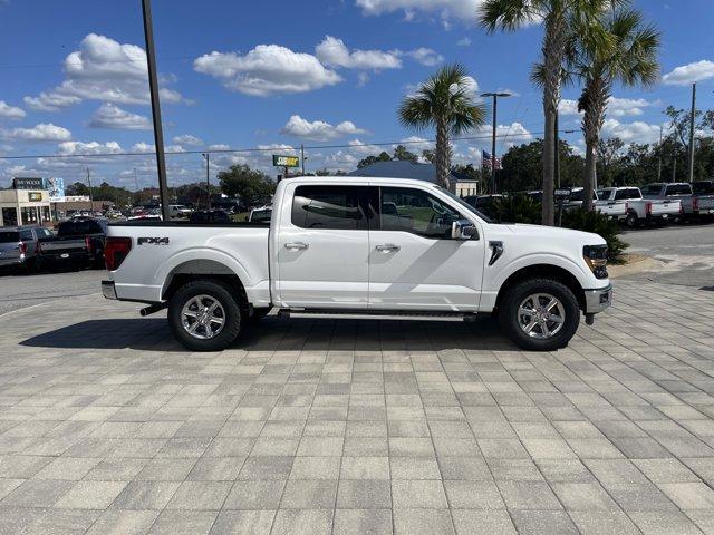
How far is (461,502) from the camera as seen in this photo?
3316 mm

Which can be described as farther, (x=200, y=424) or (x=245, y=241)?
(x=245, y=241)

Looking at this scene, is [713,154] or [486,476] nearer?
[486,476]

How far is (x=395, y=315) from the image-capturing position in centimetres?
625

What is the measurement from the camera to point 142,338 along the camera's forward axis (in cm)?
745

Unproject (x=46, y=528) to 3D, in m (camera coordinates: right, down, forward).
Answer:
(-1.73, 1.46, 3.14)

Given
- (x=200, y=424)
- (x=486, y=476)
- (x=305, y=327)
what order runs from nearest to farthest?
(x=486, y=476)
(x=200, y=424)
(x=305, y=327)

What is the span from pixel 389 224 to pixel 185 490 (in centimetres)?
364

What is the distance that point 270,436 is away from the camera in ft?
14.0

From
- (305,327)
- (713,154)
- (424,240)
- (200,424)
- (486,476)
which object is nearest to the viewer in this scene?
(486,476)

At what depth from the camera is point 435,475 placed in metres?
3.64

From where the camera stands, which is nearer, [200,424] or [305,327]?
[200,424]

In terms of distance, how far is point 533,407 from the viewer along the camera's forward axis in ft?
15.6

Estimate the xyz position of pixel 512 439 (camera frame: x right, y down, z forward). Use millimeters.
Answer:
(1139, 1262, 4133)

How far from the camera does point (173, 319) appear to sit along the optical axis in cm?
652

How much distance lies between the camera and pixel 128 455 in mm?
4023

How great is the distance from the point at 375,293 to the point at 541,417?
234cm

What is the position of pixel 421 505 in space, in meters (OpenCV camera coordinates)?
(0.37, 1.39, 3.29)

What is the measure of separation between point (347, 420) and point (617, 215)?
26597 mm

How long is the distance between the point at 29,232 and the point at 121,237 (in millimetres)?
14294

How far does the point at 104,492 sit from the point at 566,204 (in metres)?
20.8

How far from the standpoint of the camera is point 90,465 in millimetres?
3883

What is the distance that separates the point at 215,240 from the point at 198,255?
0.88 feet
